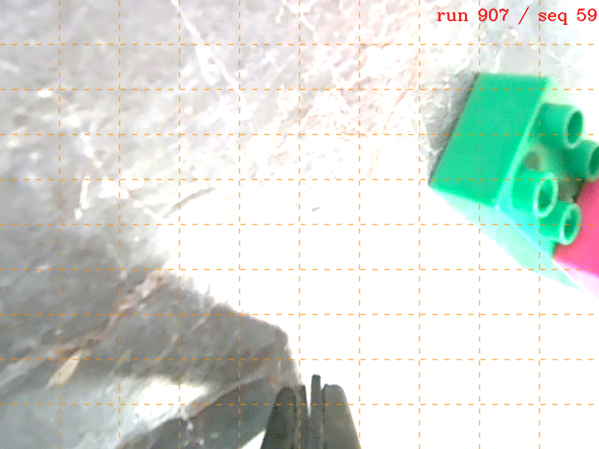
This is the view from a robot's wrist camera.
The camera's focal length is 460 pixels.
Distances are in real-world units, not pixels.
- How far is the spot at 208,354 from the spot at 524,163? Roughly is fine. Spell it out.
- Eight centimetres
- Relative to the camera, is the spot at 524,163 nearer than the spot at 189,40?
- No
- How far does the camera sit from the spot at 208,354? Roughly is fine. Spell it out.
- Nine centimetres
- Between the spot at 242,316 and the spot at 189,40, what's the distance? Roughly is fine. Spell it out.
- Five centimetres
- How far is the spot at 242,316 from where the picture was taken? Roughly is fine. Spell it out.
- Nine centimetres
